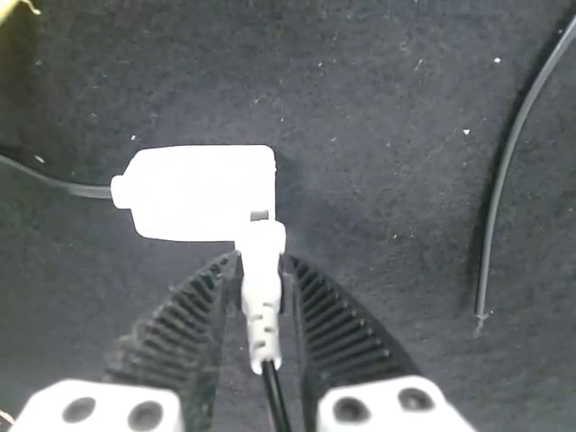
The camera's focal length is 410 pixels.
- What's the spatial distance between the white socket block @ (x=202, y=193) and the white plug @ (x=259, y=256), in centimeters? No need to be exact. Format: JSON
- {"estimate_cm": 3}
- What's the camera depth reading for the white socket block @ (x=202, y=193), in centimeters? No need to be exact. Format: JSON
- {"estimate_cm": 13}
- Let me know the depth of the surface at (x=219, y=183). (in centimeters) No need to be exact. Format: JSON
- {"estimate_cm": 13}
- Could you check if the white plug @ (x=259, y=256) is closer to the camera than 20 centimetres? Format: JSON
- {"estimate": true}
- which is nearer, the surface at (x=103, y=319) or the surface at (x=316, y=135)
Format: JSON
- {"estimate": "surface at (x=316, y=135)"}
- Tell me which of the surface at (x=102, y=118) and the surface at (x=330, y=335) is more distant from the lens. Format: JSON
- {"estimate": "surface at (x=102, y=118)"}
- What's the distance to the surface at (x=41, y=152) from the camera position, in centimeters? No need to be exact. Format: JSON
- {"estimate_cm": 15}
